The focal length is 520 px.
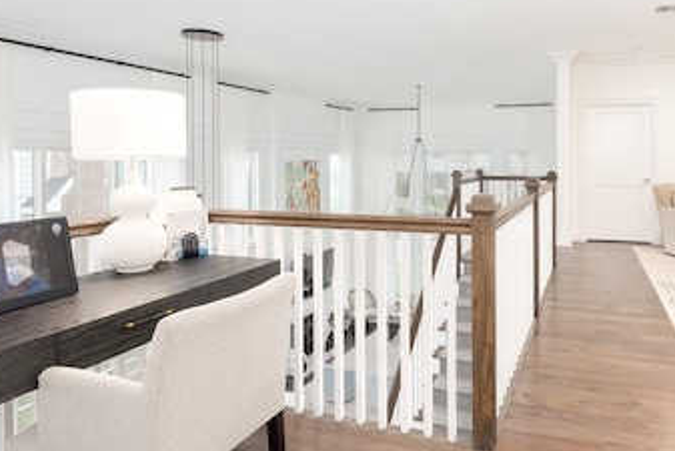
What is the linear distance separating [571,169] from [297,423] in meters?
5.03

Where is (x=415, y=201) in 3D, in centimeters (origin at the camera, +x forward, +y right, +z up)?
(1053, 168, 53)

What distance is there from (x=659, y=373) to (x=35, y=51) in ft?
18.9

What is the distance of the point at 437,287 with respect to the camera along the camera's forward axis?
9.62 feet

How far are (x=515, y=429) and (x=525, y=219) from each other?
129cm

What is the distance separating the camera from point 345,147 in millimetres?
10724

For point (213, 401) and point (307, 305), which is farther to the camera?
point (307, 305)

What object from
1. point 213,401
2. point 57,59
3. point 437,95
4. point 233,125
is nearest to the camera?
point 213,401

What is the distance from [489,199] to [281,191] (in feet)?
22.6

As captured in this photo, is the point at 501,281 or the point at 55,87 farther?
the point at 55,87

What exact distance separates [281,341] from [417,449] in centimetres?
83

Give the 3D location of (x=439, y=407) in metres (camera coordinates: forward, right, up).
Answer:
(2.92, 0.59, -0.99)

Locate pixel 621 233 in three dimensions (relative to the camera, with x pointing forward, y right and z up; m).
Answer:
(6.47, 3.83, -0.11)

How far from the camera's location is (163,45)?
18.5 ft

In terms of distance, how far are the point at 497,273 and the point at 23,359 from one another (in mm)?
1644

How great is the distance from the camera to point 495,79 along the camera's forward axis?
7.34 metres

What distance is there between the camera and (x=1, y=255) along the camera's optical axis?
181cm

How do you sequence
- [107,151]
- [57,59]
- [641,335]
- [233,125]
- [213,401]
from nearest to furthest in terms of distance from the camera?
1. [213,401]
2. [107,151]
3. [641,335]
4. [57,59]
5. [233,125]

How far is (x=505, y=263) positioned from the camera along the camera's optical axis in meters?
2.44

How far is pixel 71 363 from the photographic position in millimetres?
1669

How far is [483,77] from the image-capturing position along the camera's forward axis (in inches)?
284

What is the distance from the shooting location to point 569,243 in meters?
6.30

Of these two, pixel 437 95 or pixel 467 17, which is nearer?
pixel 467 17
